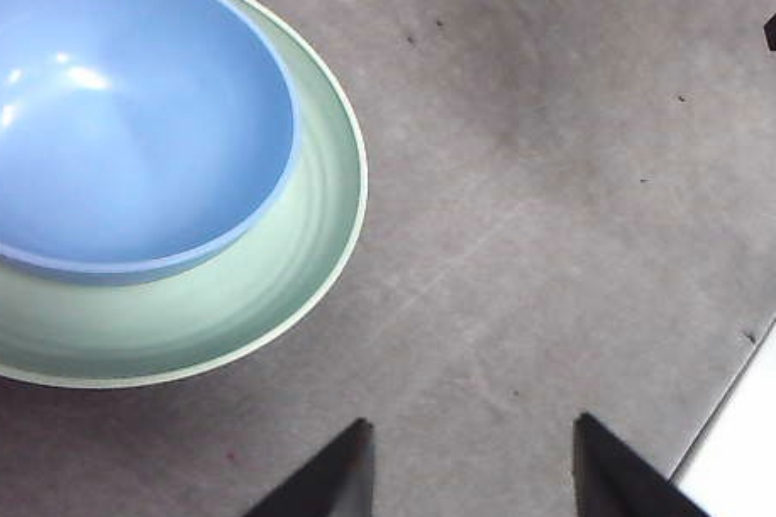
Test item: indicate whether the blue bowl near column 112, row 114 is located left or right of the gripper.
left
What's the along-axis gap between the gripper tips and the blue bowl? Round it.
approx. 21 centimeters
